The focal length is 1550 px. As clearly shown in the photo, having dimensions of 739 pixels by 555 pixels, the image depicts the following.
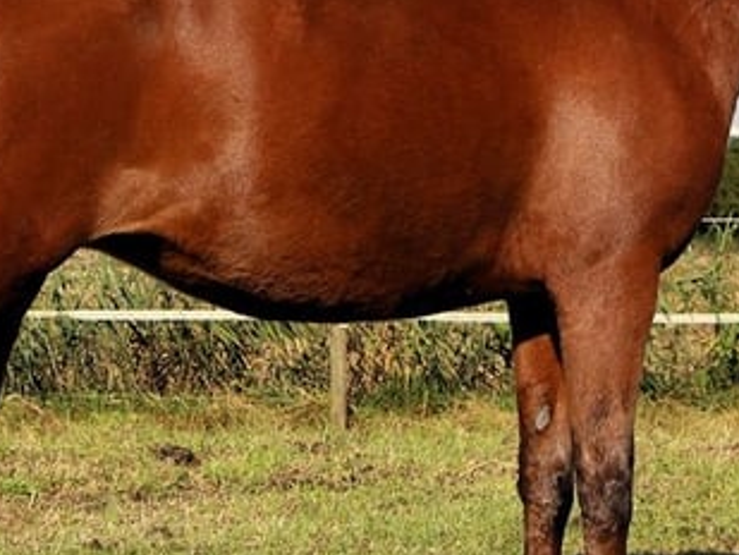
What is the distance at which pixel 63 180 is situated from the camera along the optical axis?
387cm

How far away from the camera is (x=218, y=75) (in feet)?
13.0

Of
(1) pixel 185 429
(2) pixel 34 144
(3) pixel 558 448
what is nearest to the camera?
(2) pixel 34 144

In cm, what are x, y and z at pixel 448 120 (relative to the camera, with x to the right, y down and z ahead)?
(21, -43, 419)

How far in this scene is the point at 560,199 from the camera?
4331mm

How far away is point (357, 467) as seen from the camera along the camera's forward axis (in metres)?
8.23

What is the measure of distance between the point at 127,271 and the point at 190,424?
1408mm

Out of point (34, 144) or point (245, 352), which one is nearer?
point (34, 144)

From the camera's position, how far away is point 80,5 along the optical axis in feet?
12.8

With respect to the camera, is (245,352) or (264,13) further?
(245,352)

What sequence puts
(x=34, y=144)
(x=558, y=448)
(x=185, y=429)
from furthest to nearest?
(x=185, y=429), (x=558, y=448), (x=34, y=144)

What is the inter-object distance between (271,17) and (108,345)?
5.88 meters

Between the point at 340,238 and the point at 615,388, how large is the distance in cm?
90

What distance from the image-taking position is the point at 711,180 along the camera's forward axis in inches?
176

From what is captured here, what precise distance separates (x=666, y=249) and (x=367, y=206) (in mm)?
910

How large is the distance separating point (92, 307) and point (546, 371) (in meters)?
5.54

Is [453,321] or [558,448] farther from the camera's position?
[453,321]

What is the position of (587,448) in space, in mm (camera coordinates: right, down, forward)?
(618, 484, 4422)

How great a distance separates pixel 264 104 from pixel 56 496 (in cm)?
405

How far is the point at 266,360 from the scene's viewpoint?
984 centimetres

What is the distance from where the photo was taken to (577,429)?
4.44 metres

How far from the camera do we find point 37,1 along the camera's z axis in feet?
12.8

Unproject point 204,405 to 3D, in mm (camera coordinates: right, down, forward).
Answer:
(-998, 771, 9509)
